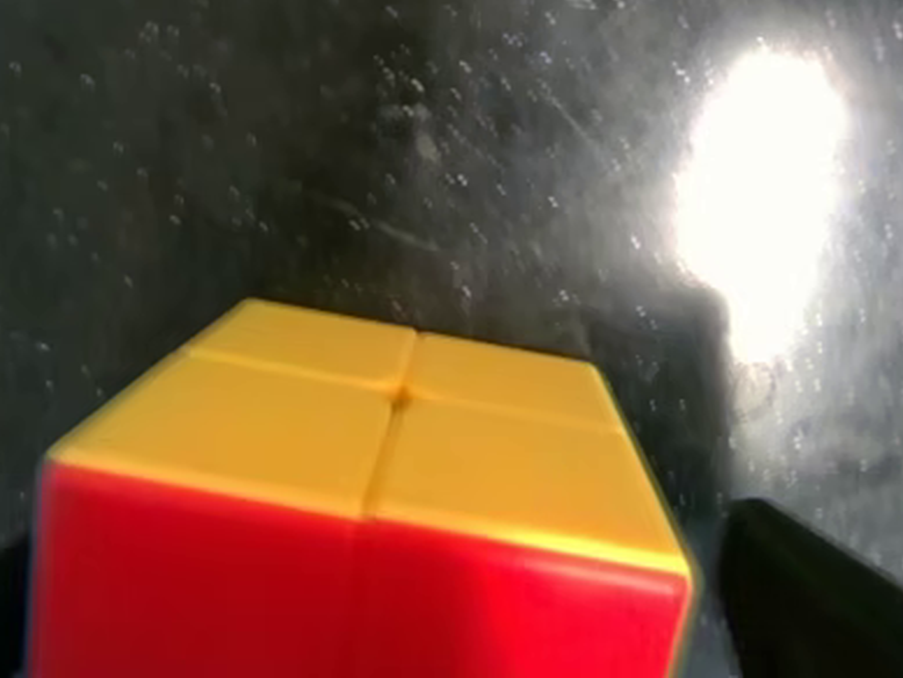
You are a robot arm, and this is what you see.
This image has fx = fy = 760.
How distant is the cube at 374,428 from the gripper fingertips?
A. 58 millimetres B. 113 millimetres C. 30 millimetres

C

